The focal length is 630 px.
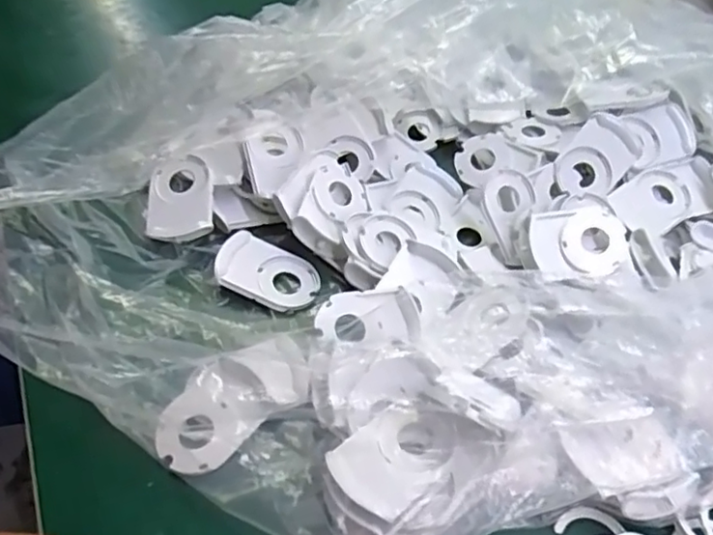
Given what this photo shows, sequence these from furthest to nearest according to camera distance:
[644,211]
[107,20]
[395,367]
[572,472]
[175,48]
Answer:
1. [107,20]
2. [644,211]
3. [175,48]
4. [395,367]
5. [572,472]

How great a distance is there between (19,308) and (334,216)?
10.02 inches

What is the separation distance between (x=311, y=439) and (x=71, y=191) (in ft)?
0.908

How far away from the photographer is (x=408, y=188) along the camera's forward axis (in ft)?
1.971

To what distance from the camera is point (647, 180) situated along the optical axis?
1.928ft

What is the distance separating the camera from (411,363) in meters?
0.450

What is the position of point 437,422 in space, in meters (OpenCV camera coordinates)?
(0.053, 0.101, 0.409)

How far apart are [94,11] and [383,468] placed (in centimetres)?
75.3

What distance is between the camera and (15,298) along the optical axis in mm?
472

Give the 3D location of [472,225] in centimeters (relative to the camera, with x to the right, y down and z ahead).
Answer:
(10.9, -3.9, 58.9)

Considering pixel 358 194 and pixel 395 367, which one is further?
pixel 358 194

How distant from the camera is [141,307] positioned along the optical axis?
1.529 feet

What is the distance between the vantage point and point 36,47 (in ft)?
2.536

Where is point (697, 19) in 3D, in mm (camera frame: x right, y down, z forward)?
(322, -234, 594)

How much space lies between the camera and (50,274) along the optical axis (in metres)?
0.492

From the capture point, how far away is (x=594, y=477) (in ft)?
1.248

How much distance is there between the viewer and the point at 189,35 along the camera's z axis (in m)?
0.508

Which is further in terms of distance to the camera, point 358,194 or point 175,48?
point 358,194

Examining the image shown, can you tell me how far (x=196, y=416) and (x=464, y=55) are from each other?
17.09 inches

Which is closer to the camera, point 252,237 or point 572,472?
point 572,472

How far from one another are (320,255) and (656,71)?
1.153ft

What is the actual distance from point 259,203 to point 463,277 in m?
0.199

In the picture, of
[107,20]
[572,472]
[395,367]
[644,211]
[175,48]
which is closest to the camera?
[572,472]
